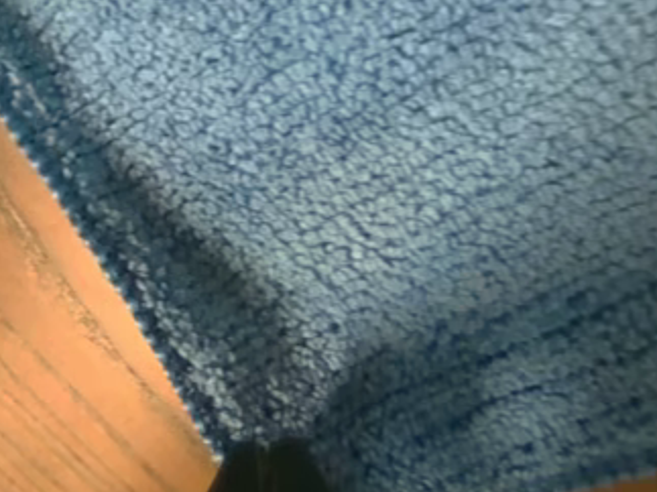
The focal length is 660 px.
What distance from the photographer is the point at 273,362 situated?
4.56 inches

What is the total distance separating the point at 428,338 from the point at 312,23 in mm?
51

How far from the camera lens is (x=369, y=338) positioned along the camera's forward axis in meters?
0.109

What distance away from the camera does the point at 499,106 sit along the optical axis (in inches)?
3.55

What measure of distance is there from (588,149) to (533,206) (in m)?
0.010

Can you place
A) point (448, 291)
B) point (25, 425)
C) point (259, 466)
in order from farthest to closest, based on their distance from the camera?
point (25, 425)
point (448, 291)
point (259, 466)

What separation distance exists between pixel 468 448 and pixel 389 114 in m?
0.056

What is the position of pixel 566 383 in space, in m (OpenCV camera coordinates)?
(0.035, 0.021, 0.103)

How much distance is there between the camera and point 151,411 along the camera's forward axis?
132 mm

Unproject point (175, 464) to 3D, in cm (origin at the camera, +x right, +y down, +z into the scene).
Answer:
(-3.2, 4.6, 13.5)

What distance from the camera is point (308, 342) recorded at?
113 millimetres

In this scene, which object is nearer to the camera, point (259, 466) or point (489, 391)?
point (259, 466)

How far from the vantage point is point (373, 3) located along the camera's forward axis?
0.090 meters

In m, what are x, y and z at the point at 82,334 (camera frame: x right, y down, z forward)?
(-0.050, 0.018, 0.129)

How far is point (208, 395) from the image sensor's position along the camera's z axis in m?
0.121

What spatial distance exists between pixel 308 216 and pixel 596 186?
41 mm

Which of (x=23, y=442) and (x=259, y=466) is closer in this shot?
(x=259, y=466)

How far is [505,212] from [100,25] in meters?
0.068

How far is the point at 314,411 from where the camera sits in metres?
0.117

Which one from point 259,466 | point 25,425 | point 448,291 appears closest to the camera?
point 259,466

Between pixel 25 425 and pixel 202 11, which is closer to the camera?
pixel 202 11

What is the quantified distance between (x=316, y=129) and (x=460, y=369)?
1.74 inches

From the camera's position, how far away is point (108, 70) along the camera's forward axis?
103 millimetres
